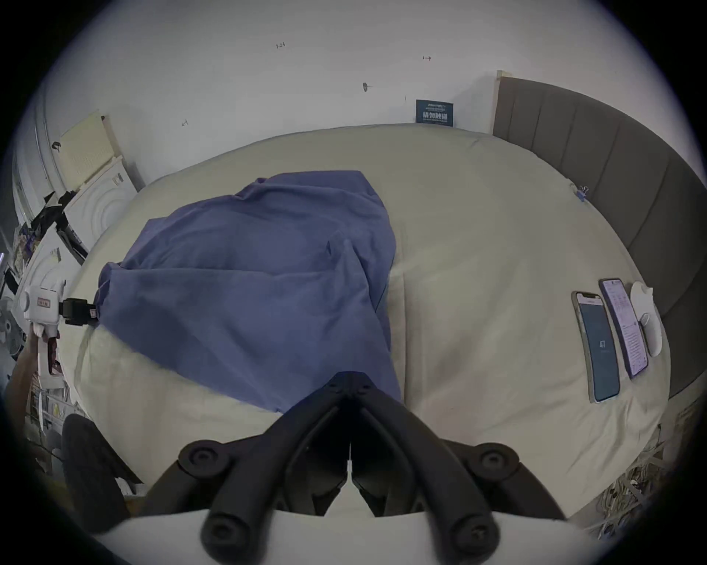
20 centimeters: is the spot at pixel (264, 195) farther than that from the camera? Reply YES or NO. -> YES
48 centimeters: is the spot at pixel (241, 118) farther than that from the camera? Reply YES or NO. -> YES
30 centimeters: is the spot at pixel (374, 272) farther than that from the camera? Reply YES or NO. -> NO
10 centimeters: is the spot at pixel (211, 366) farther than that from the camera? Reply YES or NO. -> YES
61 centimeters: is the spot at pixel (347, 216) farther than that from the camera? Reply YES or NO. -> NO
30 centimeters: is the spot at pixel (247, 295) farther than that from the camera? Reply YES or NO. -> NO
